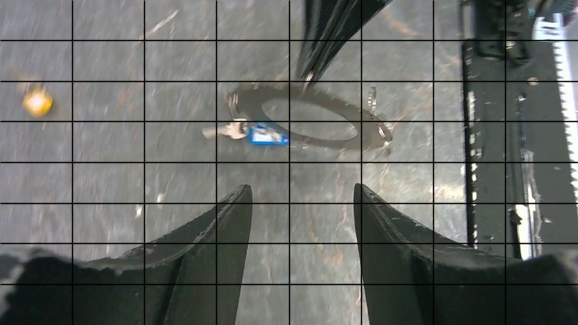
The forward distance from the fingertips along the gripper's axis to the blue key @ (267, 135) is fifteen centimetres.
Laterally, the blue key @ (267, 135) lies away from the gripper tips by four centimetres to the left.
